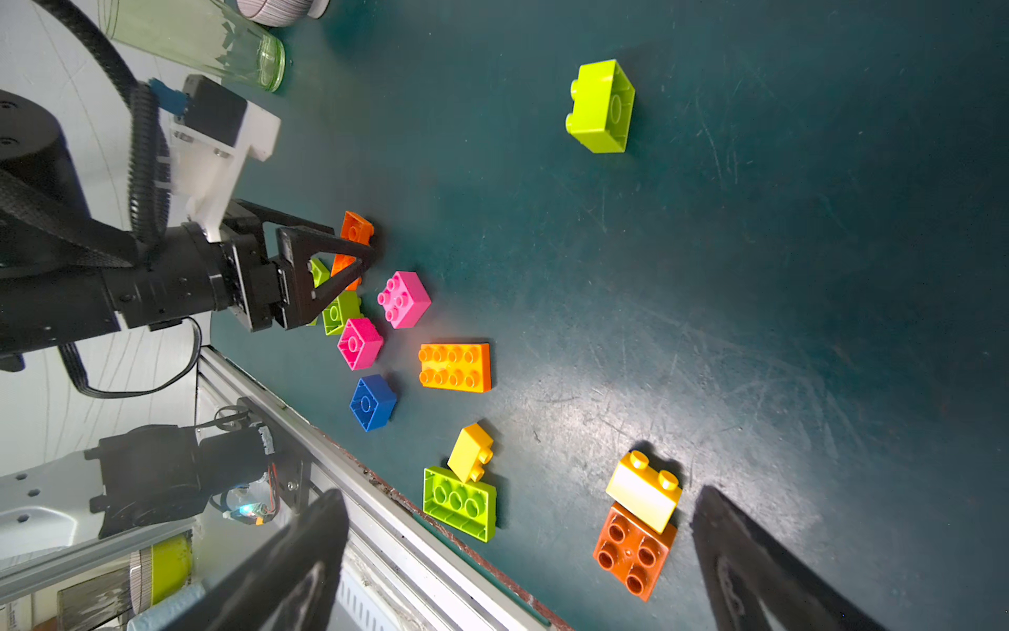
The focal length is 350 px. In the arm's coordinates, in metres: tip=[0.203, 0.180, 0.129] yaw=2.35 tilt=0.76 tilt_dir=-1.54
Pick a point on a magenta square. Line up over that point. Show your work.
Magenta square: pixel (404, 301)
Where the gripper would land: (644, 412)
Error right in the picture ≈ -0.176 m
Error up in the picture ≈ 0.060 m
Picture right, in the arm's axes = (cos(yaw), sin(yaw)) = (cos(2.35), sin(2.35)) = (-0.703, 0.711)
Picture up, in the arm's axes = (-sin(yaw), cos(yaw)) = (-0.711, -0.703)
Move = error right · picture right + error up · picture up = -0.176 · (-0.703, 0.711) + 0.060 · (-0.711, -0.703) = (0.081, -0.167) m
Target = tip + move = (0.203, 0.180) + (0.081, -0.167) = (0.284, 0.013) m
Length of the move = √(0.081² + (-0.167)²) = 0.186 m
Already lined up (within 0.02 m)? 0.186 ≥ 0.02, so no
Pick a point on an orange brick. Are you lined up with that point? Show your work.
Orange brick: pixel (632, 550)
Where the gripper would land: (644, 412)
Error right in the picture ≈ -0.001 m
Error up in the picture ≈ -0.062 m
Picture right, in the arm's axes = (cos(yaw), sin(yaw)) = (cos(2.35), sin(2.35)) = (-0.703, 0.711)
Picture up, in the arm's axes = (-sin(yaw), cos(yaw)) = (-0.711, -0.703)
Move = error right · picture right + error up · picture up = -0.001 · (-0.703, 0.711) + (-0.062) · (-0.711, -0.703) = (0.045, 0.043) m
Target = tip + move = (0.203, 0.180) + (0.045, 0.043) = (0.248, 0.223) m
Length of the move = √(0.045² + 0.043²) = 0.062 m
Lined up (within 0.02 m)? 0.062 ≥ 0.02, so no
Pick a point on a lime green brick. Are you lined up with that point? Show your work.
Lime green brick: pixel (597, 123)
Where the gripper would land: (644, 412)
Error right in the picture ≈ -0.013 m
Error up in the picture ≈ 0.139 m
Picture right, in the arm's axes = (cos(yaw), sin(yaw)) = (cos(2.35), sin(2.35)) = (-0.703, 0.711)
Picture up, in the arm's axes = (-sin(yaw), cos(yaw)) = (-0.711, -0.703)
Move = error right · picture right + error up · picture up = -0.013 · (-0.703, 0.711) + 0.139 · (-0.711, -0.703) = (-0.090, -0.107) m
Target = tip + move = (0.203, 0.180) + (-0.090, -0.107) = (0.113, 0.073) m
Length of the move = √((-0.090)² + (-0.107)²) = 0.140 m
Lined up (within 0.02 m)? 0.140 ≥ 0.02, so no
